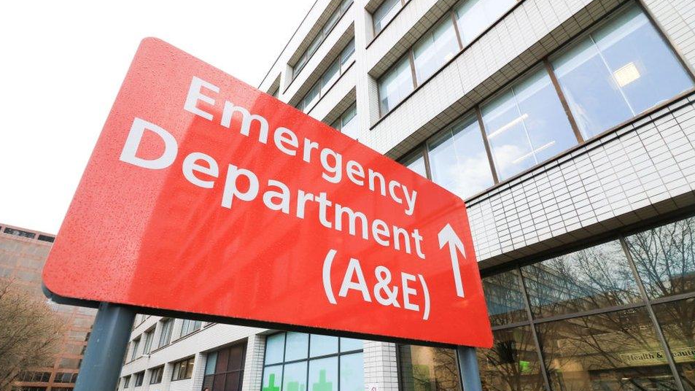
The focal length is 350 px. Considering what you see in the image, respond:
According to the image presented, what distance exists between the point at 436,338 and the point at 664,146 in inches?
162

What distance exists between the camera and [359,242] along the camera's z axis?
160cm

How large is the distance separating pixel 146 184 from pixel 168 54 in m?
0.64

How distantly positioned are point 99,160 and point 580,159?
5.32 meters

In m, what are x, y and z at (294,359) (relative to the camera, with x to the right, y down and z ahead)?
(-1.37, 4.22, 9.13)

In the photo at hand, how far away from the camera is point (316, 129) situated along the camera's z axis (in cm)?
180

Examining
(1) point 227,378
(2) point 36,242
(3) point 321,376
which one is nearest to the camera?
(3) point 321,376

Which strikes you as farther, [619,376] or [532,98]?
[532,98]

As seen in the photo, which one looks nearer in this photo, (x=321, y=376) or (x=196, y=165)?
(x=196, y=165)

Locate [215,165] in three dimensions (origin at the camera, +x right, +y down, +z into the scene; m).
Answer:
(-0.49, -0.11, 1.33)

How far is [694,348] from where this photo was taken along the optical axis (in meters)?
3.52

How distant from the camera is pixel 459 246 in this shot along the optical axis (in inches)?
81.3

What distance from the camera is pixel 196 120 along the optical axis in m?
1.38

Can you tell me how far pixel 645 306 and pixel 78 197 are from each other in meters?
5.20

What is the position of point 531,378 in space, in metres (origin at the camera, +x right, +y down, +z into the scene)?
(2.38, 2.37, 4.56)

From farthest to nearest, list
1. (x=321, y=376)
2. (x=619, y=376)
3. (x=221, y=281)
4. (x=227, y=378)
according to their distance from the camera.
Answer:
(x=227, y=378)
(x=321, y=376)
(x=619, y=376)
(x=221, y=281)

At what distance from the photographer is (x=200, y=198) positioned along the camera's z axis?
1230 millimetres

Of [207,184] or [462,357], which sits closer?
[207,184]

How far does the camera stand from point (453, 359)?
217 inches

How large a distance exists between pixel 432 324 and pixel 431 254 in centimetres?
38

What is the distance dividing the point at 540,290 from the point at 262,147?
4.89 metres

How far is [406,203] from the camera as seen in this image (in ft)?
6.52

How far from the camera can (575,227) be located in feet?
14.6
